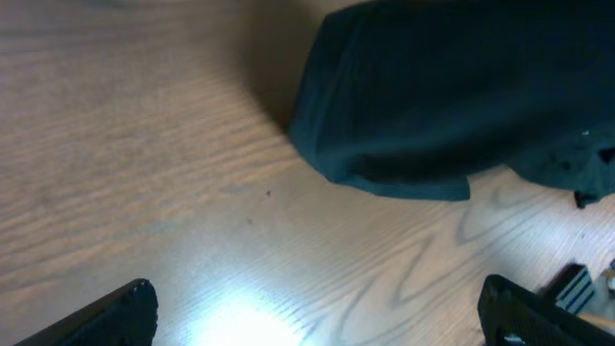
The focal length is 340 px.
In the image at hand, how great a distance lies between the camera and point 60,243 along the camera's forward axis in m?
0.314

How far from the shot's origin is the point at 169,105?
1.187 feet

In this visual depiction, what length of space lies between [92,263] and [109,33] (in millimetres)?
229

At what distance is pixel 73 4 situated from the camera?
0.334 metres

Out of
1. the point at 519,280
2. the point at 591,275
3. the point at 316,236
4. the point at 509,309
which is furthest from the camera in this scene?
the point at 591,275

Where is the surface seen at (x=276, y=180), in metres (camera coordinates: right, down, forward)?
(-0.037, 0.009, 0.401)

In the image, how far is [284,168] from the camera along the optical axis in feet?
1.334

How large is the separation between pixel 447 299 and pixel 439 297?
0.016 meters

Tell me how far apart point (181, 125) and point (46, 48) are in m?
0.139

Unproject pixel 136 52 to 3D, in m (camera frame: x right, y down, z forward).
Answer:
(-0.178, -0.125, 0.353)

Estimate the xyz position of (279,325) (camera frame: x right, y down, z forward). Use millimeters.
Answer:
(-32, 176, 389)

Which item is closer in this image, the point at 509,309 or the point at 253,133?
the point at 509,309

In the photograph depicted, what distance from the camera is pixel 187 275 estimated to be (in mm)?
355

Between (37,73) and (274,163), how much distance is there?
24.5cm

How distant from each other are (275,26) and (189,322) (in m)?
0.351

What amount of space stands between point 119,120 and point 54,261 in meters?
0.145

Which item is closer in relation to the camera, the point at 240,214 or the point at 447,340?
the point at 240,214

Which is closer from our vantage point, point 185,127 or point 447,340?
point 185,127

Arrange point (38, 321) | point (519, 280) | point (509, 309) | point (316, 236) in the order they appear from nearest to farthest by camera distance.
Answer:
point (509, 309) → point (38, 321) → point (316, 236) → point (519, 280)

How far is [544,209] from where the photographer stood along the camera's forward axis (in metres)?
0.588

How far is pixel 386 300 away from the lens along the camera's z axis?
448 mm

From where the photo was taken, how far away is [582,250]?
620 millimetres

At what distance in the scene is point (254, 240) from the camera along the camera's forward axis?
38.6 cm
